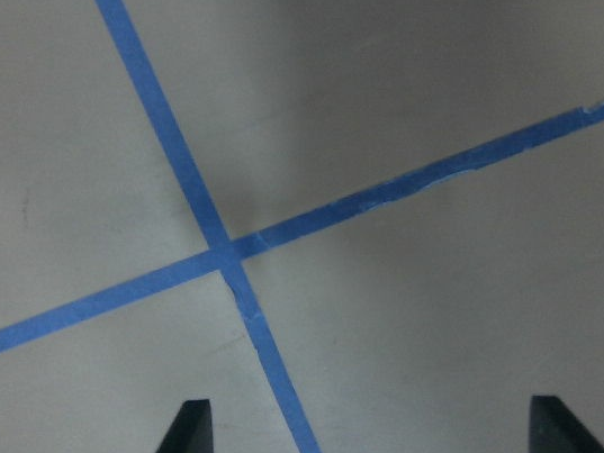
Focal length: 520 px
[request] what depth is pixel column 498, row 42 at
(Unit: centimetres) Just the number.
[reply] 23.1
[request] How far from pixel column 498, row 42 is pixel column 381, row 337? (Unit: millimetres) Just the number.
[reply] 149
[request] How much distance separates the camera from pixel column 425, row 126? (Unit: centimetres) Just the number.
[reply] 23.8
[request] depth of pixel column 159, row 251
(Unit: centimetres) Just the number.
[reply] 24.6
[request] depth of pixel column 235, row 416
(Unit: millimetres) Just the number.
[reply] 263
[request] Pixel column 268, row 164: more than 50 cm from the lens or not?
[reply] No
